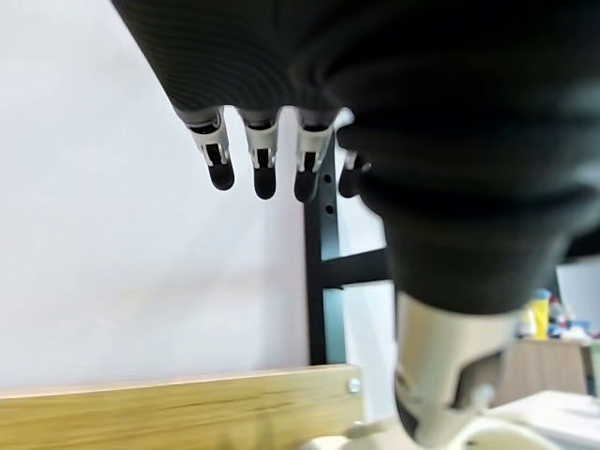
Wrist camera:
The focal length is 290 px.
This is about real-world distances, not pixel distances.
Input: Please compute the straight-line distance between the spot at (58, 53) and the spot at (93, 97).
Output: 32 millimeters
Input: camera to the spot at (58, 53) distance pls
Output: 184 millimeters
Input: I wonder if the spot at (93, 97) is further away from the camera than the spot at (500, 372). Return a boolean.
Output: true
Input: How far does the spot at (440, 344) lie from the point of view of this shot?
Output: 67 millimeters
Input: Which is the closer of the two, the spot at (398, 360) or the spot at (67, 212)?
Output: the spot at (398, 360)
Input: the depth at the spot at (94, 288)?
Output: 185 millimeters
